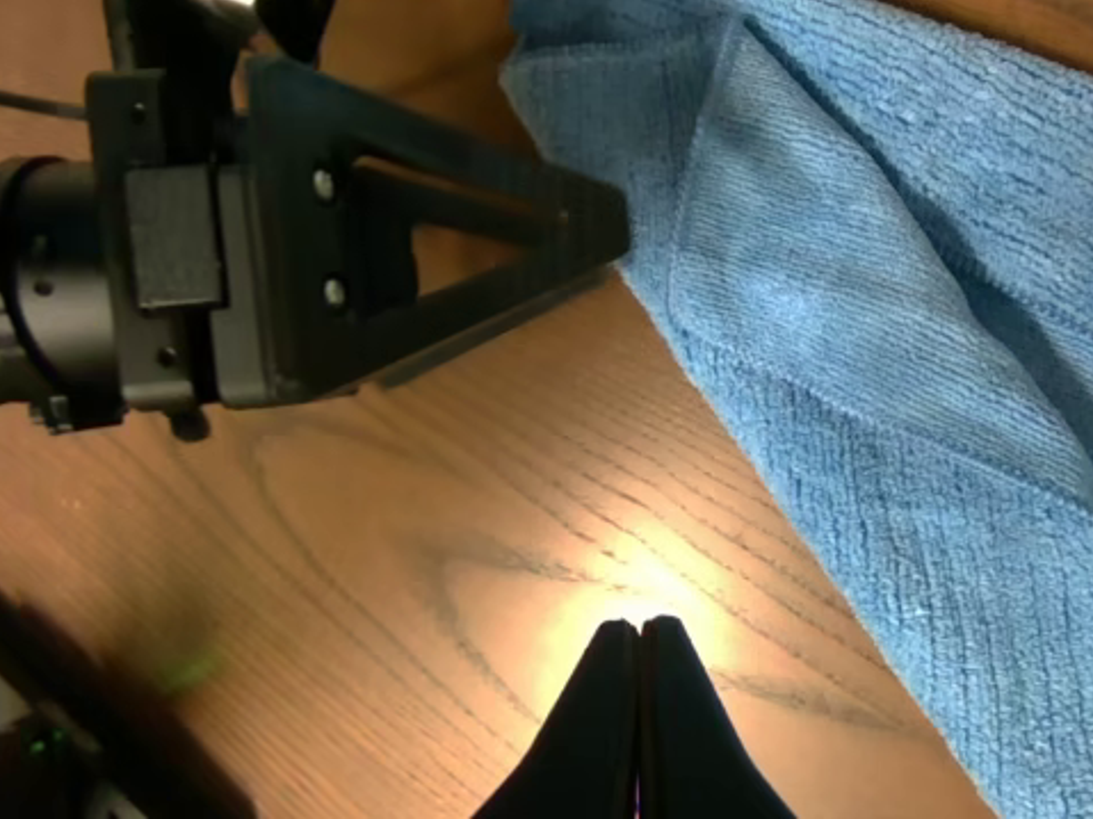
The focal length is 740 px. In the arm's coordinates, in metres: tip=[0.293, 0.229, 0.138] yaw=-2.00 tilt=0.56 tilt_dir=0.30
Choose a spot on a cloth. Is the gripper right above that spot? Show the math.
Cloth: at (998, 279)
Going straight down, the gripper lands at: (808, 520)
Offset right in the image ≈ 0.049 m
Offset up in the image ≈ 0.069 m
Image right, in the arm's axes = (cos(yaw), sin(yaw)) = (cos(-2.00), sin(-2.00)) = (-0.416, -0.909)
Image up, in the arm's axes = (-sin(yaw), cos(yaw)) = (0.909, -0.416)
Move = offset right × image right + offset up × image up = 0.049 × (-0.416, -0.909) + 0.069 × (0.909, -0.416) = (0.042, -0.073) m
New position = tip + move = (0.293, 0.229) + (0.042, -0.073) = (0.335, 0.156) m
Length of the move = √(0.042² + (-0.073)²) = 0.084 m
Lined up (within 0.02 m)? 0.084 ≥ 0.02, so no
